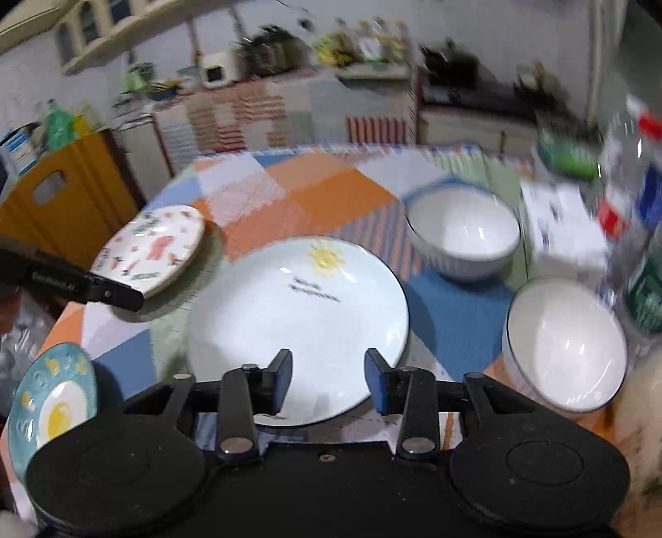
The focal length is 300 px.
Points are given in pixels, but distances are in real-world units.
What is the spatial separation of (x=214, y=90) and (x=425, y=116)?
1.035 metres

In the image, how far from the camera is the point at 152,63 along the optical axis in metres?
1.407

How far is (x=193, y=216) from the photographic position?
41.7 cm

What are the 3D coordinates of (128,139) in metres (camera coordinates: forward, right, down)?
(1.441, -1.219, -0.911)

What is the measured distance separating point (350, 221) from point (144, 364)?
0.307 metres

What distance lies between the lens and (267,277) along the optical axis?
31.4 cm

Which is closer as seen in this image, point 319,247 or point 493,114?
point 319,247

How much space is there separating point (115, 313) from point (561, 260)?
1.770 feet

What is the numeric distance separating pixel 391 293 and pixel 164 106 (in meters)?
1.750

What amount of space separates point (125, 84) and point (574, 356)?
2.463 metres

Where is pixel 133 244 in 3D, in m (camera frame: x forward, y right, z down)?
(0.427, -0.315, -0.071)

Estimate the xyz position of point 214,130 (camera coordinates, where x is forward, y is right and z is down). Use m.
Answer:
(1.323, -0.558, -0.783)

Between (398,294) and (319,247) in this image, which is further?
(319,247)

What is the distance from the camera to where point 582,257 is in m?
0.235

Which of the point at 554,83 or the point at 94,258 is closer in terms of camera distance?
the point at 94,258

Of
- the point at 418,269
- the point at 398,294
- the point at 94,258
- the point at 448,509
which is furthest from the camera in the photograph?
the point at 94,258

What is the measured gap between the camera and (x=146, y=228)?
43.8cm

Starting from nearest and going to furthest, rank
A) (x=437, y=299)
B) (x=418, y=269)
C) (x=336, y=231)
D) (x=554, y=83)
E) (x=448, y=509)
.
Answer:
(x=448, y=509) < (x=437, y=299) < (x=418, y=269) < (x=336, y=231) < (x=554, y=83)

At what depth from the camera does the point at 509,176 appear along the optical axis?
42.7 centimetres

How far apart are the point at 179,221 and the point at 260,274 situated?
0.219 metres

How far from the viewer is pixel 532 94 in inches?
36.39

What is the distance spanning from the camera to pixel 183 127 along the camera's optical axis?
133.9 centimetres

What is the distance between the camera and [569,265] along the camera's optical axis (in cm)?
24.6
